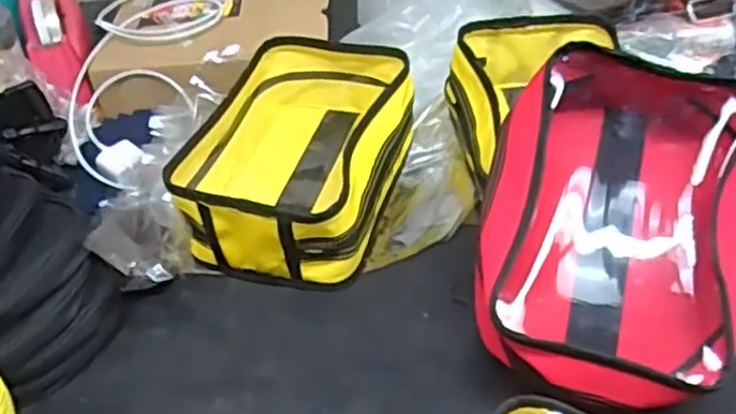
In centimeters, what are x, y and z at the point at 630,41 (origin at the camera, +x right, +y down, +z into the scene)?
(28.7, -18.1, 80.0)

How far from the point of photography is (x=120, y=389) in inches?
22.30

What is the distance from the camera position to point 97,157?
76.4 cm

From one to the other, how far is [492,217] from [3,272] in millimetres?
381

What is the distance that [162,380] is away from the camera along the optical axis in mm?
571

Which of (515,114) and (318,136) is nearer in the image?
(515,114)

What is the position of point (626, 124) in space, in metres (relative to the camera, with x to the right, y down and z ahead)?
(0.187, -0.060, 0.530)

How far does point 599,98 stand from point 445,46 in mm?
286

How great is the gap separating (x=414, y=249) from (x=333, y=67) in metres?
0.228

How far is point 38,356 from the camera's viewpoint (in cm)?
55.1

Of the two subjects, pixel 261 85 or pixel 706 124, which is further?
pixel 261 85

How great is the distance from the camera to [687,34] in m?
0.806

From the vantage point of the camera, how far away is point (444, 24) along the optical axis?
0.790m

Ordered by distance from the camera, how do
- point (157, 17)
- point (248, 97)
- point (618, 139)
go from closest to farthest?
point (618, 139) < point (248, 97) < point (157, 17)

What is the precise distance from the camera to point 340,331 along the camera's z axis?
582mm

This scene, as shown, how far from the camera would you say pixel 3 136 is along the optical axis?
746 mm

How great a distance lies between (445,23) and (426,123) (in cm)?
11.4

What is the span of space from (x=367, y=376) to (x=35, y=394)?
0.252 m

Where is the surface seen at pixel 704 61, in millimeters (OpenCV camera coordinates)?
(373, -161, 810)

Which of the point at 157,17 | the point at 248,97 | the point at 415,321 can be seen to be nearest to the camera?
the point at 415,321

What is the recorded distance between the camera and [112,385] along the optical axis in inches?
22.45

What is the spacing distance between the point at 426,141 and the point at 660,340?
33.6 cm

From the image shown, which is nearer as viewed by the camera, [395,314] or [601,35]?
[395,314]
